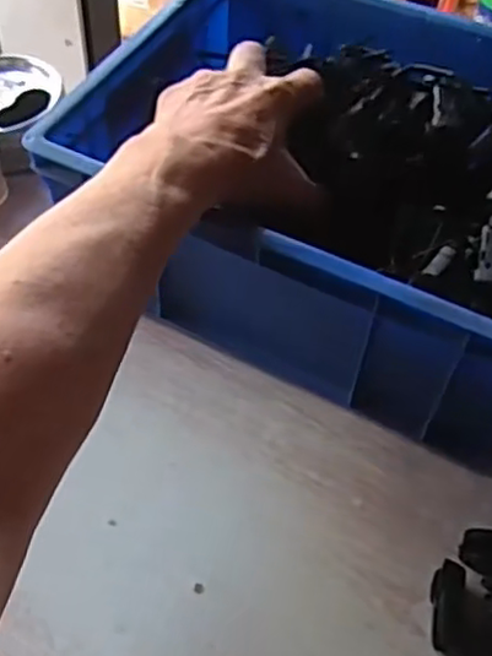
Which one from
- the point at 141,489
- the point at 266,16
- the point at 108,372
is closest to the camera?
the point at 108,372

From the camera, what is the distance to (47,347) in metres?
0.301

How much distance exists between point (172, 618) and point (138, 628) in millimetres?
20

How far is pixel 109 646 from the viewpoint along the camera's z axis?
419mm

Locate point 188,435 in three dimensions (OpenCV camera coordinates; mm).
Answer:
(-38, 71, 505)

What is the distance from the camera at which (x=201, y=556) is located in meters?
0.455

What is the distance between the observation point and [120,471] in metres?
0.485

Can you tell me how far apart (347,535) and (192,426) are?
120 mm

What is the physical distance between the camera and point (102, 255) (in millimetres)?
346

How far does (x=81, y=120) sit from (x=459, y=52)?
26.4 cm

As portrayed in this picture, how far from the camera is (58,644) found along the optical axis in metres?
0.417

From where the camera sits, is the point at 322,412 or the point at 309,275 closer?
the point at 309,275

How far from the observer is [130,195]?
38.2cm

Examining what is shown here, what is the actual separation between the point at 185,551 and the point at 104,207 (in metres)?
0.210

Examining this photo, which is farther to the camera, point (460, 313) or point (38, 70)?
point (38, 70)

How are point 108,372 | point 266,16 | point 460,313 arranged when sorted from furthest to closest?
point 266,16
point 460,313
point 108,372

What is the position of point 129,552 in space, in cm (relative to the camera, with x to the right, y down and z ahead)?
(-6.9, 13.4, 45.5)

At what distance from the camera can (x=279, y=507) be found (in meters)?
0.474

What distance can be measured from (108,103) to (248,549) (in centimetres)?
31.0

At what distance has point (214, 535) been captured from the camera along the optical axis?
46.3cm

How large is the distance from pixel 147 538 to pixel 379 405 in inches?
6.57

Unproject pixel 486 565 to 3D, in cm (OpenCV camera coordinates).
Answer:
(13.3, 13.4, 44.7)
